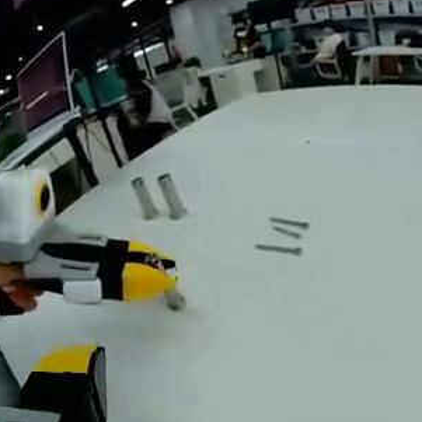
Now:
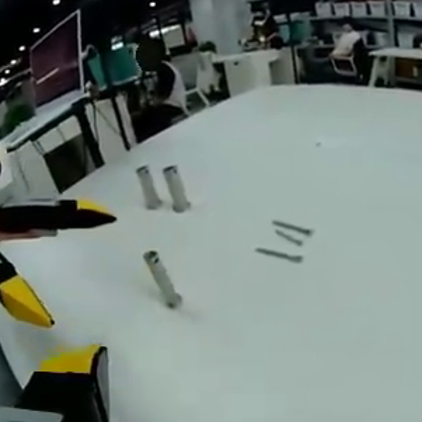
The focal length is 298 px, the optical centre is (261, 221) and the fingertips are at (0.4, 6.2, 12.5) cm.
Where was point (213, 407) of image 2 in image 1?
[220, 405]
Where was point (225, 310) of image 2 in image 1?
[228, 308]
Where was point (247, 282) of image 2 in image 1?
[248, 279]
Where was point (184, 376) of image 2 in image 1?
[189, 376]
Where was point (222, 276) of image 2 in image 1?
[223, 276]
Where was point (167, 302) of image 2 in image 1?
[170, 304]
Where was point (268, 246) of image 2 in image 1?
[266, 242]
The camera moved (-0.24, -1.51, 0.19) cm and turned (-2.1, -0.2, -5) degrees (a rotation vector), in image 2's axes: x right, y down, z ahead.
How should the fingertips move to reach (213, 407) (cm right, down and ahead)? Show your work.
Match in image 1: (220, 405)
Lens distortion: too large to triangulate
Depth ~ 18.4 cm
Right of the camera ~ -3.4 cm
Down from the camera ~ 13.5 cm
From the fingertips = (right, down, depth) - fingertips = (-3.4, 13.5, 18.4) - (0.4, 6.2, 12.5) = (-3.8, 7.3, 5.9) cm
Between the fingers? no
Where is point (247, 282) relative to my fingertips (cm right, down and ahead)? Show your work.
Match in image 1: (248, 279)
Lens distortion: small
With the camera's turn undone = (248, 279) rotated by (2.1, 0.2, 5) degrees = (245, 266)
Disparity in y = 266 - 282 = -16 px
Pixels from centre = 266 - 221 = 45 px
Depth = (focal length * move down - pixels from centre * move ahead) / disparity = (298 * (-1.51) - 45 * 0.19) / (-16) = (-449.98 - 8.55) / (-16) = -458.53 / (-16) = 28.7 cm
Right of the camera = (x - centre x) * depth / focal length = (247 - 261) * 28.7 / 298 = -1.3 cm
Down from the camera = (y - centre y) * depth / focal length = (282 - 221) * 28.7 / 298 = 5.9 cm
From the fingertips = (right, down, depth) - fingertips = (-1.3, 5.9, 28.7) - (0.4, 6.2, 12.5) = (-1.7, -0.3, 16.2) cm
Between the fingers? no
